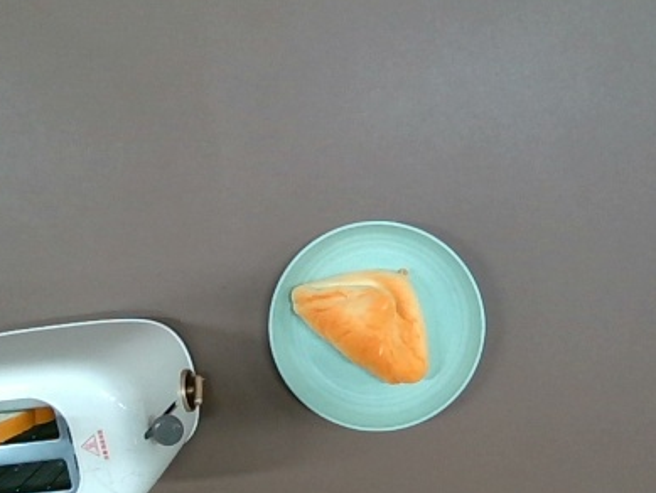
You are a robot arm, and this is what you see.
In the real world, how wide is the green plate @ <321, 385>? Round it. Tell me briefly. In reality, the green plate @ <321, 385> is 0.20m wide.
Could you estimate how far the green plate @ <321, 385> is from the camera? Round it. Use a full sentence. Judging by eye, the green plate @ <321, 385> is 0.63m from the camera.
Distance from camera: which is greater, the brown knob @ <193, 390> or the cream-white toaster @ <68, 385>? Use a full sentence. Between the brown knob @ <193, 390> and the cream-white toaster @ <68, 385>, the greater distance from the camera belongs to the brown knob.
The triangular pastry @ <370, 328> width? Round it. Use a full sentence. A gripper closing on the triangular pastry @ <370, 328> needs an opening of about 0.09m.
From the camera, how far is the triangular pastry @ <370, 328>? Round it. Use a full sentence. The camera sees the triangular pastry @ <370, 328> at a depth of 0.58m.
